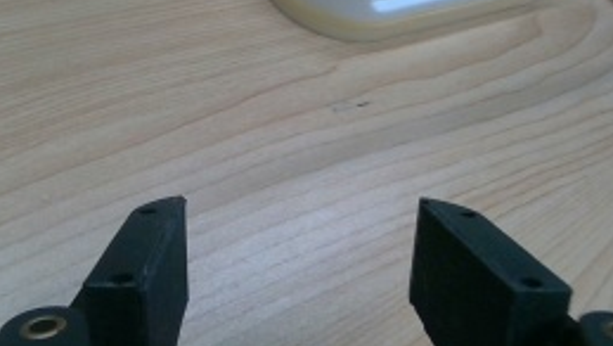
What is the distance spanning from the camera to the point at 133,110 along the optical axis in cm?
16.6

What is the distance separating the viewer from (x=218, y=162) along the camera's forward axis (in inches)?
6.36

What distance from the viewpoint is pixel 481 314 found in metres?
0.08

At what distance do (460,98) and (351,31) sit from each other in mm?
52

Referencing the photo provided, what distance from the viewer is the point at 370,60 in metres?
0.22

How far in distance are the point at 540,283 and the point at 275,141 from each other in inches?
4.45

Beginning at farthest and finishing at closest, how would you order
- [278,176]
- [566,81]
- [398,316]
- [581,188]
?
[566,81]
[581,188]
[278,176]
[398,316]

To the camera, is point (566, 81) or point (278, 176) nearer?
point (278, 176)

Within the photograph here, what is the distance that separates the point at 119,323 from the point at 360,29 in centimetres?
17.8

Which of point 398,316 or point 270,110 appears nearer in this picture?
point 398,316

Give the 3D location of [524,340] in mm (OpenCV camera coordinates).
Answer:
(29, 23, 72)

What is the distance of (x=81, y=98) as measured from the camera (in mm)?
163

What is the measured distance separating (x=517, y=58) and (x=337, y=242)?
0.15 metres

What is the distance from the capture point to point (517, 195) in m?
0.19

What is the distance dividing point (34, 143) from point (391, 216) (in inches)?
4.42

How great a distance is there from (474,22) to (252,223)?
171 mm

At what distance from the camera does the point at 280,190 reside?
0.529 ft

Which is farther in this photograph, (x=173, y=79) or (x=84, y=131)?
(x=173, y=79)

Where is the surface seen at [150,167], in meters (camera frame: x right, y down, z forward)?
(-0.048, -0.002, 0.153)

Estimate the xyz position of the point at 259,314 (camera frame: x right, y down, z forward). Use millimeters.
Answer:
(-13, 37, 133)

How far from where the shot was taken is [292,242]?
0.491 ft

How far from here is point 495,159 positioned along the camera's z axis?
200 millimetres

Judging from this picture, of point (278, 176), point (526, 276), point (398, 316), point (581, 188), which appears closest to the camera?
point (526, 276)
